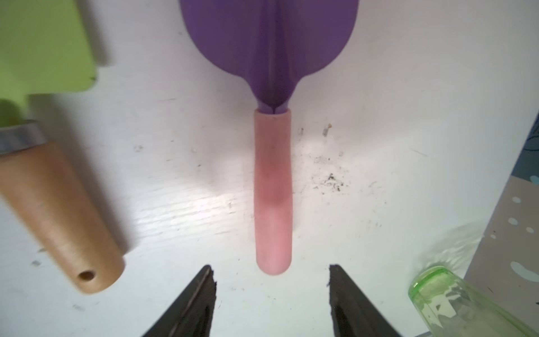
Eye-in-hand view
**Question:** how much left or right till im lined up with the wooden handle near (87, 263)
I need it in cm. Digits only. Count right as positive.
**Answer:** -9.4

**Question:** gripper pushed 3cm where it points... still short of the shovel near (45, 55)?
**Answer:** No.

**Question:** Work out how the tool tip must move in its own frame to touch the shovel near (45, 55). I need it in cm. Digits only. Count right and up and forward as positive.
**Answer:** -8.3, 9.1, 1.5

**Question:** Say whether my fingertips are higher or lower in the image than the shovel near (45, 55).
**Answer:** Lower.

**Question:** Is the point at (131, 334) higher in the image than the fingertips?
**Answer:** No.

